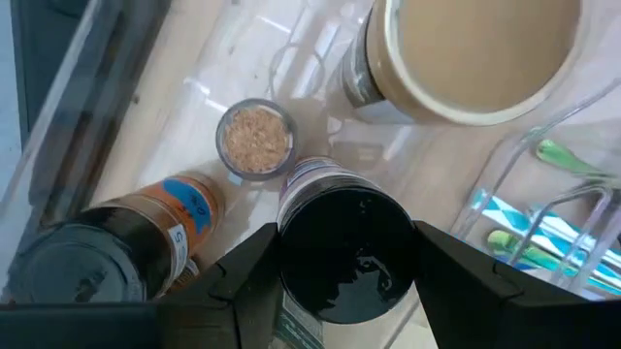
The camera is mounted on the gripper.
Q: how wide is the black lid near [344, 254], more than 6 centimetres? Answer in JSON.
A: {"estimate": false}
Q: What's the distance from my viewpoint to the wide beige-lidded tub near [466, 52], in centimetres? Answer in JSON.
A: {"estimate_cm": 9}
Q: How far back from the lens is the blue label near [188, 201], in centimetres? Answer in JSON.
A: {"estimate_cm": 16}
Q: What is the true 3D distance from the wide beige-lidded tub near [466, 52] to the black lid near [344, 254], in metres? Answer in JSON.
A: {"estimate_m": 0.07}
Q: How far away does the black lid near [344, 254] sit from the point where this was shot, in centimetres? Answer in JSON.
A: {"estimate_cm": 9}
